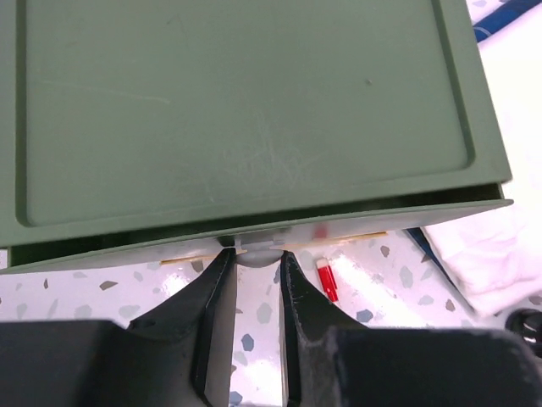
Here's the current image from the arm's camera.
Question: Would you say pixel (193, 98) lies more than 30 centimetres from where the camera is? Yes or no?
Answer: no

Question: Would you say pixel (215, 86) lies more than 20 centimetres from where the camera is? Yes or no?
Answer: no

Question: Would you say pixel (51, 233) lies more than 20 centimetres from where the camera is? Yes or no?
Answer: no

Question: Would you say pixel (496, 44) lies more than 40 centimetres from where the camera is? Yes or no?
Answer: no

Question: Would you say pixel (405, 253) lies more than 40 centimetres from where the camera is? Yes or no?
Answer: no

